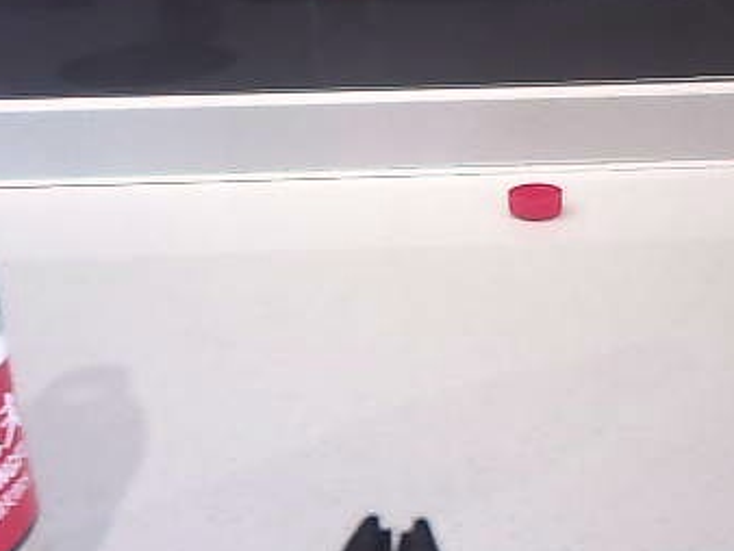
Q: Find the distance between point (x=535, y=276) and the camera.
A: 49.4 centimeters.
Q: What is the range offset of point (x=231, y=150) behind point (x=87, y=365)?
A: 20.4 centimeters.
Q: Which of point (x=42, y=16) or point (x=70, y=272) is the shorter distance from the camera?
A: Point (x=70, y=272).
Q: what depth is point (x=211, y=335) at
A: 46.5 centimeters.
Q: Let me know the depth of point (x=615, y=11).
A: 59.9 centimeters.
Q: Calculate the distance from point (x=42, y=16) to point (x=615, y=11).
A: 36.2 centimeters.
